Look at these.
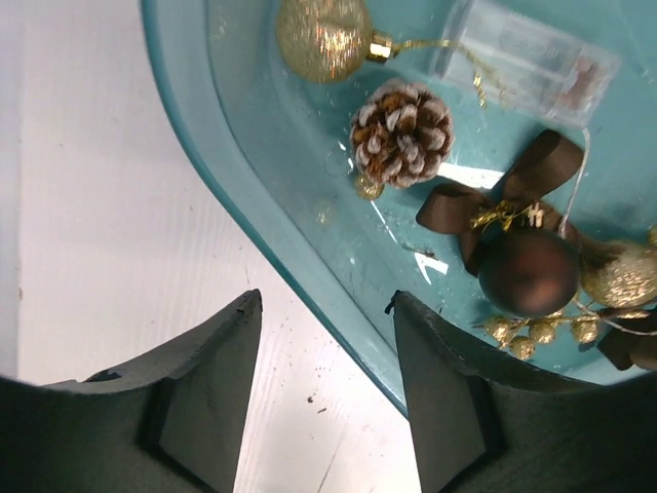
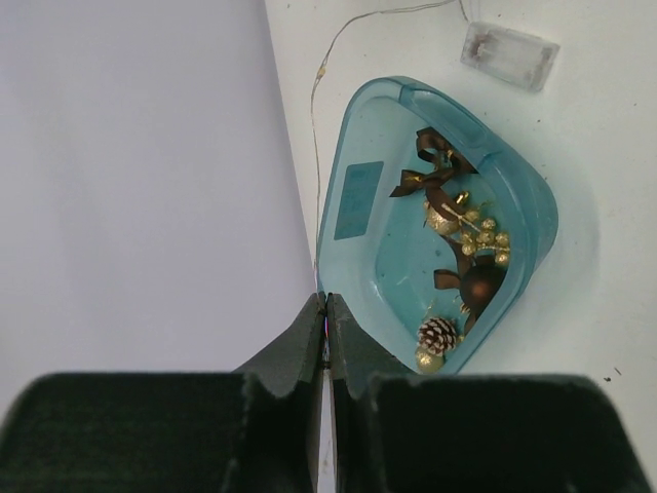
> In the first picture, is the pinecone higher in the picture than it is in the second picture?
yes
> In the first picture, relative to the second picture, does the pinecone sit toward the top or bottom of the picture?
top
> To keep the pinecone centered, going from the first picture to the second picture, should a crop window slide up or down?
down
